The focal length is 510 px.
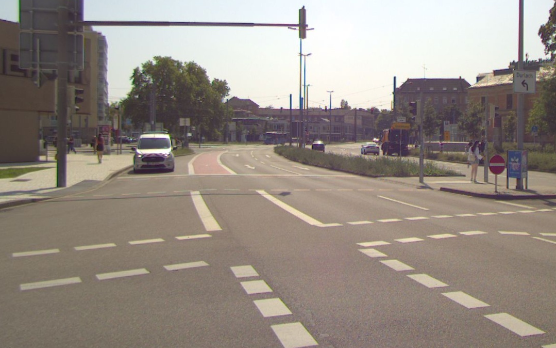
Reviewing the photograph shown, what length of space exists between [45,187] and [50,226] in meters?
7.77

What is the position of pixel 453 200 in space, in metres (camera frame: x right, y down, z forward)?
(4.47, 0.66, 12.50)

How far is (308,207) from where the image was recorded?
1078cm

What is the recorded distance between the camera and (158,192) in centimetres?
1365

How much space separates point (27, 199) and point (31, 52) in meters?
6.48

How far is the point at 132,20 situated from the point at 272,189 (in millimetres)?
7805

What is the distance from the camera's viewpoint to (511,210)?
1098cm

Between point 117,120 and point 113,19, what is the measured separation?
36485 mm

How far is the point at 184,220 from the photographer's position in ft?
31.0

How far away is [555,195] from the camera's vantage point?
1399 cm

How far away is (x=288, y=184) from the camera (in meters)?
16.2

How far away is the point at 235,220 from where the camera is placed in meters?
9.07

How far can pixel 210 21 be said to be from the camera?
1806cm

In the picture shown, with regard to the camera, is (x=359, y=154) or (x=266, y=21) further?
(x=359, y=154)

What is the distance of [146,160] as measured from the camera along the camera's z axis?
24.3 m

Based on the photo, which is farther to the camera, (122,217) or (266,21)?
(266,21)

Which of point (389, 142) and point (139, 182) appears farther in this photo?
point (389, 142)

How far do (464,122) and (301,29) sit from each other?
2741cm

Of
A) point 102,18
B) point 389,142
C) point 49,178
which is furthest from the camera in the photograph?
point 389,142

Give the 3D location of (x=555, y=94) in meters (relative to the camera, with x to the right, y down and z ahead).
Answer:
(17.60, -4.77, 29.94)

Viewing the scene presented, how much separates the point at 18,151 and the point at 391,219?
89.3 ft

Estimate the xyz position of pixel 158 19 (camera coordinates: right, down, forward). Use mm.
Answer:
(-4003, -5057, 17663)

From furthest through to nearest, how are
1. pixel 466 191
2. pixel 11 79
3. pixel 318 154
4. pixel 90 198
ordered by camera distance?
pixel 318 154 > pixel 11 79 > pixel 466 191 > pixel 90 198
